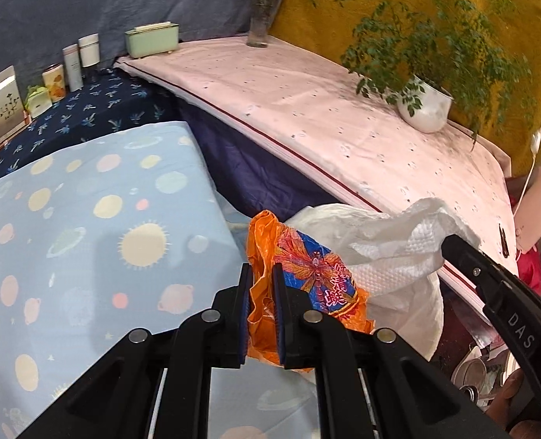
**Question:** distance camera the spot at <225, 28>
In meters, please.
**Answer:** 0.864 meters

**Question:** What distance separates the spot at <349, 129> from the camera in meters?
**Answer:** 0.450 meters

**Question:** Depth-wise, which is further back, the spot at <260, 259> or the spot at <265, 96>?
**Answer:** The spot at <265, 96>

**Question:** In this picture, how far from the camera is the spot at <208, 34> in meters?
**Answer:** 0.841 meters

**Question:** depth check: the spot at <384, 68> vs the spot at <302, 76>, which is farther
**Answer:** The spot at <302, 76>

